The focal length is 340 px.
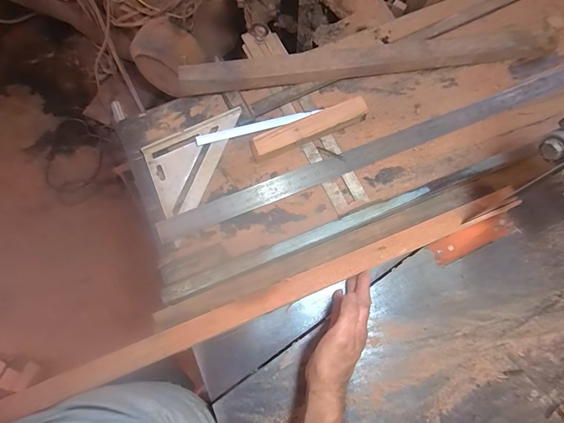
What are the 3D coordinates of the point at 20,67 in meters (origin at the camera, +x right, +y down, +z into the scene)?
(-1.245, -0.687, 1.616)

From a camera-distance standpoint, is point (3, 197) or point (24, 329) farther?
point (3, 197)

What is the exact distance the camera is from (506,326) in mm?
503

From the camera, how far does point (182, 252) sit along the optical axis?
0.545m

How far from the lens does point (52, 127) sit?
5.230 ft

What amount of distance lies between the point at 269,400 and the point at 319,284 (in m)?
0.175

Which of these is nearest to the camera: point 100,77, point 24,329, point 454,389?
point 454,389

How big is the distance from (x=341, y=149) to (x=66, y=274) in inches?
53.33

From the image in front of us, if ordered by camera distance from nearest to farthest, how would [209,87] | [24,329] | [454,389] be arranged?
[454,389] < [209,87] < [24,329]

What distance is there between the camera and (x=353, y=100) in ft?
1.975

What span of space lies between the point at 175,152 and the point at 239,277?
9.77 inches

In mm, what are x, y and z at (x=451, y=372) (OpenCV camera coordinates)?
(242, 229, 484)

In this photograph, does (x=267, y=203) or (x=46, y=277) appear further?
(x=46, y=277)

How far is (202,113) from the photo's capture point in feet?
2.072

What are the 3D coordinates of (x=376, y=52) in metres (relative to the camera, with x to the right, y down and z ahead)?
(0.173, -0.290, 0.621)

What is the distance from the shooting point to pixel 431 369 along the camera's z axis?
48.7cm

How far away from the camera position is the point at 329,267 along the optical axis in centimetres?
49.3

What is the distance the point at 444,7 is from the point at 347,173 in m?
0.447

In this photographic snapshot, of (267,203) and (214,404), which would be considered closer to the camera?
(214,404)

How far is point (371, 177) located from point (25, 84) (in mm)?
1783

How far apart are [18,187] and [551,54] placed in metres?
1.976

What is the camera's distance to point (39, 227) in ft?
4.944

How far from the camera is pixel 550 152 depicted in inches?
13.41
